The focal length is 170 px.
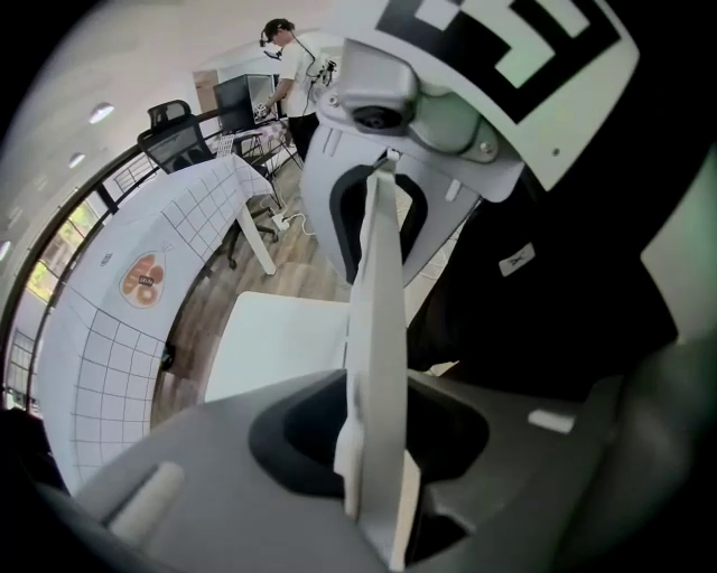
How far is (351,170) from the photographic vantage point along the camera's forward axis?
3.03 inches

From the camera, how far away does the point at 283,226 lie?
50.46 inches

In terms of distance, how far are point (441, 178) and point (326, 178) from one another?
0.060m

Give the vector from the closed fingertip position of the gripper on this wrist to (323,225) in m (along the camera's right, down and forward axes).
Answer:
(-0.034, -0.093, -0.005)

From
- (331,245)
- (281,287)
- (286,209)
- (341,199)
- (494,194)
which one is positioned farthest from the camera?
(286,209)

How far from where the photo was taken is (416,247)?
0.105 meters

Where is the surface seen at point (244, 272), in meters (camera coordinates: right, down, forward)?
(-0.823, -0.096, 1.037)

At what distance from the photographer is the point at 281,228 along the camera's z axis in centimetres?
127.8

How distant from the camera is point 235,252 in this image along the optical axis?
112.8cm

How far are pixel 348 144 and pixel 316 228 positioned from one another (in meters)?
0.056

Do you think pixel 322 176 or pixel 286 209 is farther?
pixel 286 209

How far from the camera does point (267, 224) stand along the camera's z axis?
1.300 metres

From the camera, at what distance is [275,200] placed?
4.854 ft

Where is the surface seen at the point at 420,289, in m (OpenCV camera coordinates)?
(0.379, 0.020, 1.067)

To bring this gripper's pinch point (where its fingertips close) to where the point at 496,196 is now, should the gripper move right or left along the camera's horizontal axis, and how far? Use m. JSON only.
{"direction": "right", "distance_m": 0.058}

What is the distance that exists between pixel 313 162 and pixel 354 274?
0.262ft

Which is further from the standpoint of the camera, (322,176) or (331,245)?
(331,245)

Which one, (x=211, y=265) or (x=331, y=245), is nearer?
(x=331, y=245)

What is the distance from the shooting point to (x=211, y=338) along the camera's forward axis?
2.581 ft

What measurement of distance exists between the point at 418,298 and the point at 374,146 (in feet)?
3.422

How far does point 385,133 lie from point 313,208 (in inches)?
2.33

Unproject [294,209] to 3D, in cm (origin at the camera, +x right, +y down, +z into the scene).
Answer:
(-64.5, -72.1, 144.5)

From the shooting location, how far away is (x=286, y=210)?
1425 millimetres

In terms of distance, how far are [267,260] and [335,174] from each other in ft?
3.418

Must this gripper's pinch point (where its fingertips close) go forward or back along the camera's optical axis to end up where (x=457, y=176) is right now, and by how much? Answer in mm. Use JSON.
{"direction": "back", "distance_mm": 44}

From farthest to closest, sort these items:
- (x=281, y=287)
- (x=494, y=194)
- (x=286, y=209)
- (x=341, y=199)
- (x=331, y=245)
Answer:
(x=286, y=209), (x=281, y=287), (x=331, y=245), (x=341, y=199), (x=494, y=194)

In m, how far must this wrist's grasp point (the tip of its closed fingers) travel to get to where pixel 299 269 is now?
1.085
